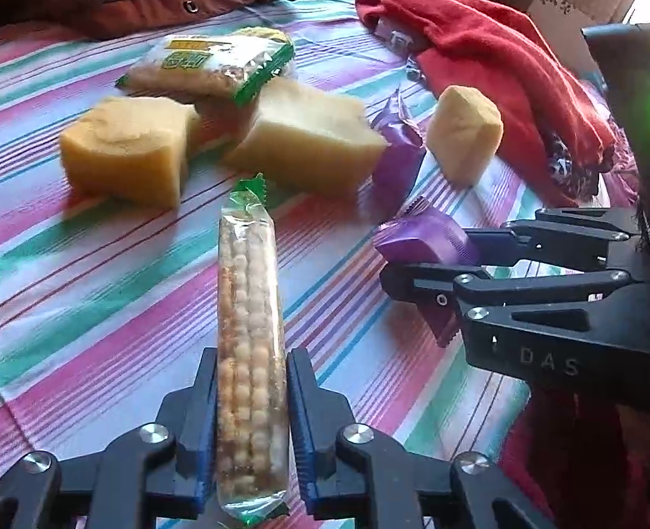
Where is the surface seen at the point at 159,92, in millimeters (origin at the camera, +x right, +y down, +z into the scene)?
(-103, -112, 214)

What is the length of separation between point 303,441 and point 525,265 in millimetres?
233

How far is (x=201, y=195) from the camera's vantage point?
188 mm

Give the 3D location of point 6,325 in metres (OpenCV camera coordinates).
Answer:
(-0.122, 0.025, 0.111)

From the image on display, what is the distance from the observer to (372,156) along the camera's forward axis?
0.649 ft

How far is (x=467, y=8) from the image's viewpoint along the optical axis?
38.1cm

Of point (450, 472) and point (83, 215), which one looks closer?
point (450, 472)

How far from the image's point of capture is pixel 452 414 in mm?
168

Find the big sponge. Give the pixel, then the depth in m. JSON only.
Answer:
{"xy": [307, 139], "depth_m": 0.190}

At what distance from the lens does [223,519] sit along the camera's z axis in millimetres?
108

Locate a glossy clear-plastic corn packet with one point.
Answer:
(251,371)

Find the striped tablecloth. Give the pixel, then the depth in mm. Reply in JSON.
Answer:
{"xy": [12, 296], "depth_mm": 118}

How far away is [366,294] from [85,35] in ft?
0.997

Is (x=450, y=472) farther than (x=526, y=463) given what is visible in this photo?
No

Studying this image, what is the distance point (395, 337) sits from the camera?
0.596 feet

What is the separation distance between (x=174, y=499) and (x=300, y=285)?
126mm

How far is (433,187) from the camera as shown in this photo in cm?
27.0

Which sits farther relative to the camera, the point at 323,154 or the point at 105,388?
the point at 323,154

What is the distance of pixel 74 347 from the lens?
0.397 feet

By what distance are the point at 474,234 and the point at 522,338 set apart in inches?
3.71
